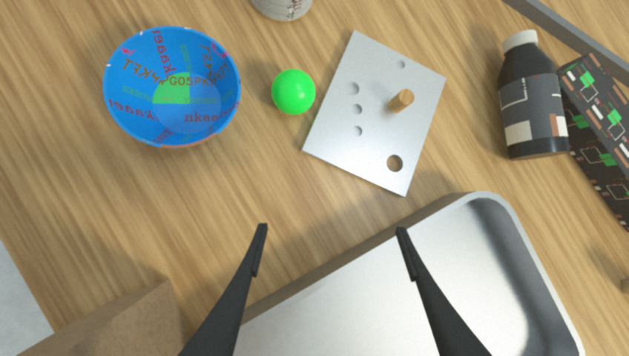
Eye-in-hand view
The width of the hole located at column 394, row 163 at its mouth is 2 cm.
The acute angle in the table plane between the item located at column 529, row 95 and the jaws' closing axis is 84°.
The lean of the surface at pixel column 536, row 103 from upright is 52°.
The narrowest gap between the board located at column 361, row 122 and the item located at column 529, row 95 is 6 cm.
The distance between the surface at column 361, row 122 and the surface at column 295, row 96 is 7 cm.
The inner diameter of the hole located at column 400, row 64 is 1 cm.
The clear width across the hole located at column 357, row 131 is 1 cm.
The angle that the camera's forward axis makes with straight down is 12°.
